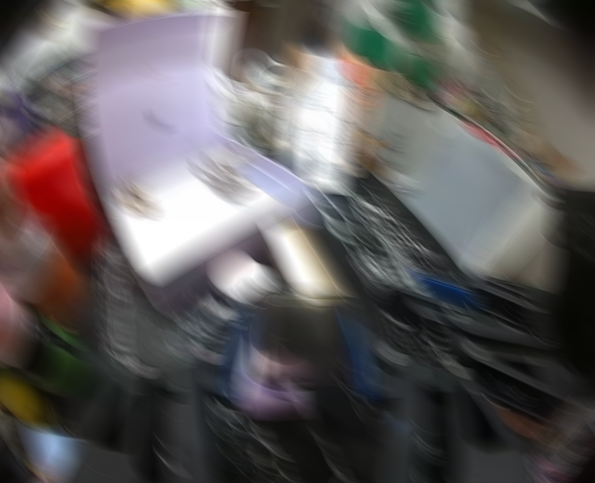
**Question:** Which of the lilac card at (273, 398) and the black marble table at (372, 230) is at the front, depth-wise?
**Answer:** the lilac card

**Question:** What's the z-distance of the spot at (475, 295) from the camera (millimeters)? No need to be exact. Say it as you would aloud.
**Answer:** one hundred seventeen millimetres

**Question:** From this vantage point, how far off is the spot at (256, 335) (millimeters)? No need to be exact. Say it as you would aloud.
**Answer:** ninety-six millimetres

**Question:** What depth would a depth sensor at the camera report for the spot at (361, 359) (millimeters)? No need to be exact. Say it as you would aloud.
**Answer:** seventy-eight millimetres

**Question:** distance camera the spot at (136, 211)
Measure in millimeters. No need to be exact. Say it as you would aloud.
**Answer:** two hundred sixty-six millimetres

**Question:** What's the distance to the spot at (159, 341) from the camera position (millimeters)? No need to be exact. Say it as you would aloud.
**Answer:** one hundred seventy-six millimetres

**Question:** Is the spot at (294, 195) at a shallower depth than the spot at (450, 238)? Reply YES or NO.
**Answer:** YES

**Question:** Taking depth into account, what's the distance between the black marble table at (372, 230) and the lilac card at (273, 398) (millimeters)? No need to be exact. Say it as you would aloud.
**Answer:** two hundred seventy-nine millimetres

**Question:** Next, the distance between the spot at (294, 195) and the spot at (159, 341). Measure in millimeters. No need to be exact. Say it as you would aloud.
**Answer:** two hundred forty-seven millimetres

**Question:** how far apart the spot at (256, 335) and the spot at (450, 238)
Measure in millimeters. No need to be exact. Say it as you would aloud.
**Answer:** eight hundred eighty-six millimetres

